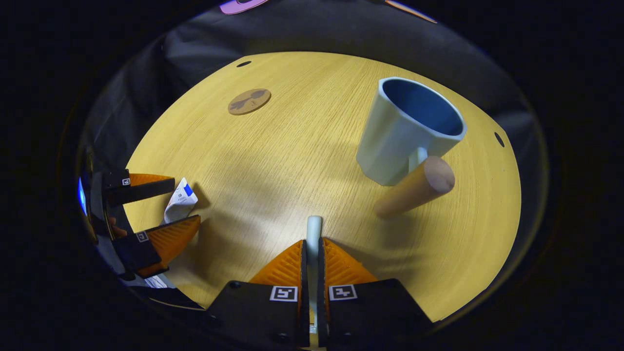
Question: Where along the depth axis is the spot at pixel (281,282), counting from the camera? No need to be exact.
Answer: 7 cm

Question: Where along the depth axis is the spot at pixel (406,201), counting from the camera? No need to be exact.
Answer: 9 cm

Question: Where along the depth axis is the spot at pixel (184,203), counting from the camera? No need to be exact.
Answer: 14 cm

Question: Where along the depth axis is the spot at pixel (305,109), counting from the camera? No need to be exact.
Answer: 22 cm

Question: Where along the depth axis is the spot at pixel (384,105), counting from the camera? No need to be exact.
Answer: 9 cm

Question: Where along the depth axis is the spot at pixel (361,127), counting from the camera? No need to be exact.
Answer: 20 cm

